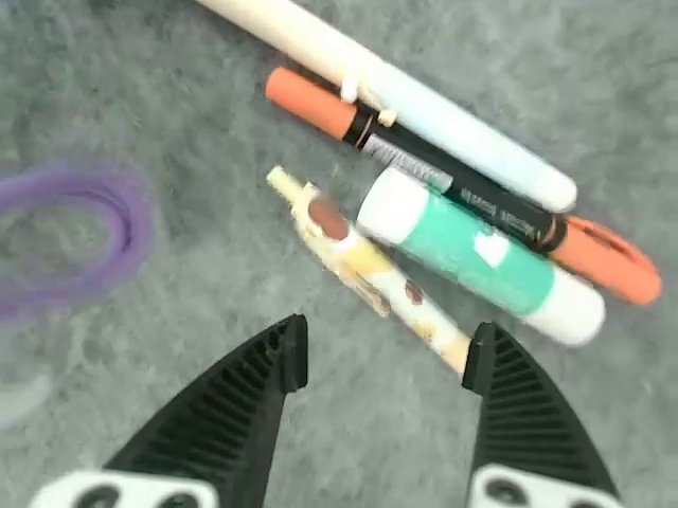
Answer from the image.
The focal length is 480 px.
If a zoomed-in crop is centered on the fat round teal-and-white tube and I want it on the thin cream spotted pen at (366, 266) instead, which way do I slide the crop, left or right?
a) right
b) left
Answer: b)
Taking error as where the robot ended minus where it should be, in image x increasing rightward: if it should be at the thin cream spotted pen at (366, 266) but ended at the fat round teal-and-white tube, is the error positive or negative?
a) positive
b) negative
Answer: a)
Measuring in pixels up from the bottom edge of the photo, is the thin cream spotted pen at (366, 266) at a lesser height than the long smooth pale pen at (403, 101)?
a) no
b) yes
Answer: b)
